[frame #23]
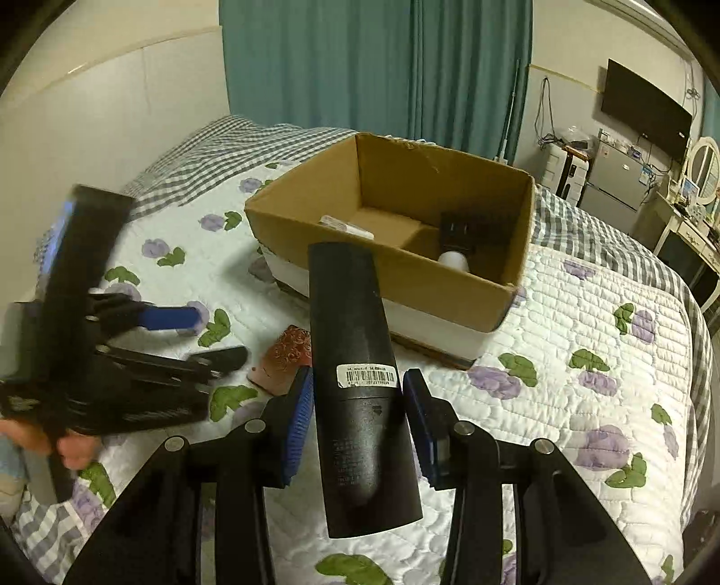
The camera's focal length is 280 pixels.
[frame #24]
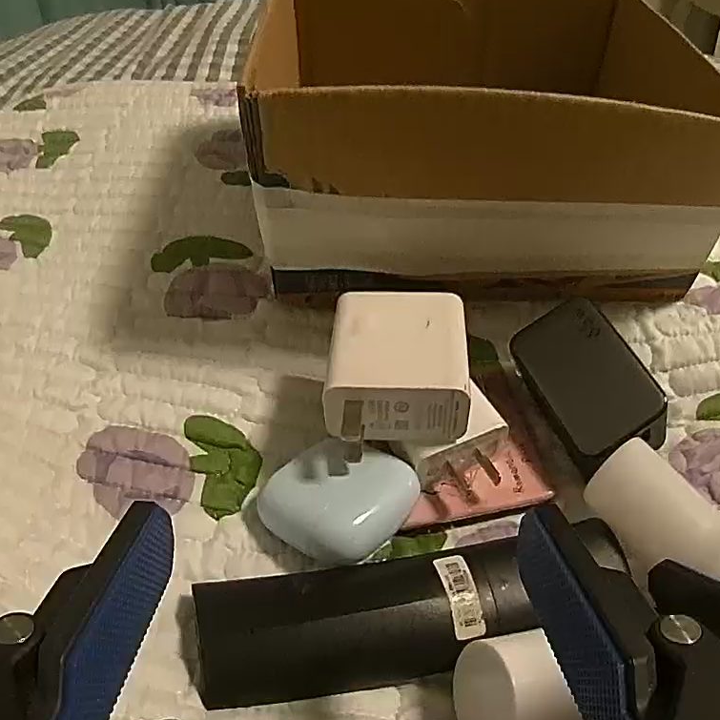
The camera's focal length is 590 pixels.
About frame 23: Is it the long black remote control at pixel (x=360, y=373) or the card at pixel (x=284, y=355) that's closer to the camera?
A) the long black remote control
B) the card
A

